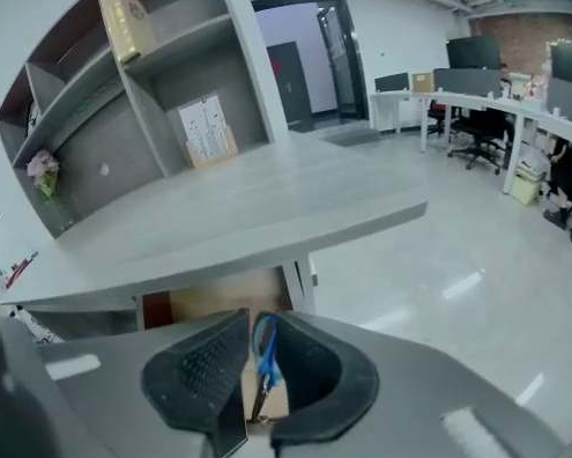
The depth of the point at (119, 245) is 0.13 metres.
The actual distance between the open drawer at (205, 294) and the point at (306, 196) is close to 0.19 metres.
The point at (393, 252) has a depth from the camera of 0.92 metres.
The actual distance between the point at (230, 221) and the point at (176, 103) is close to 0.47 metres.
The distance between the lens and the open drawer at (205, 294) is 0.21 metres.
